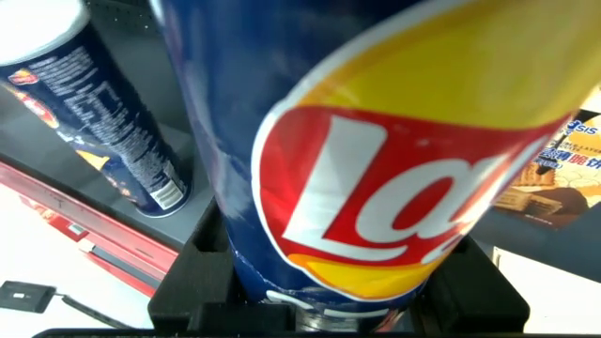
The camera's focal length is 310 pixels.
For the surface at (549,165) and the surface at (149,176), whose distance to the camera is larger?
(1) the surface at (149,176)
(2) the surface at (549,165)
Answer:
1
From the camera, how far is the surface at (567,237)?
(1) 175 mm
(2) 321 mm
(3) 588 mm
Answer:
2
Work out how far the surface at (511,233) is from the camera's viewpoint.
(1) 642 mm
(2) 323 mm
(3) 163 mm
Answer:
2
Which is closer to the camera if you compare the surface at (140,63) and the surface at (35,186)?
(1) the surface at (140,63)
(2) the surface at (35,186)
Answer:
2
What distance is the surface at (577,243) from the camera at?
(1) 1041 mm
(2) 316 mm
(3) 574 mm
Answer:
2
